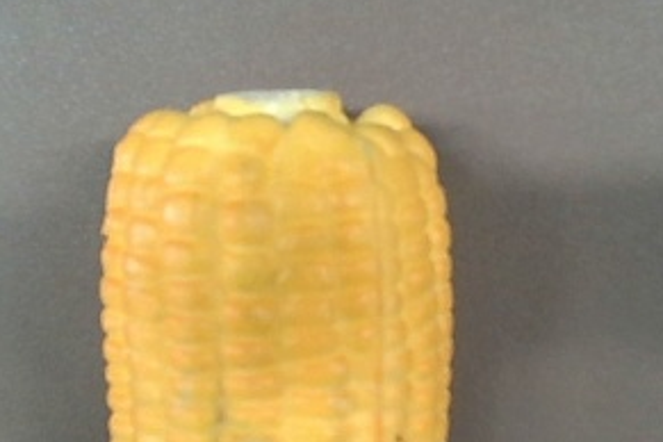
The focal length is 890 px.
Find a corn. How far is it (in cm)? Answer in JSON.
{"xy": [279, 290], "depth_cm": 11.8}
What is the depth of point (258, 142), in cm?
11.9
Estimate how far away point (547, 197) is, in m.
0.152
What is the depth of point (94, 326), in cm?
15.8
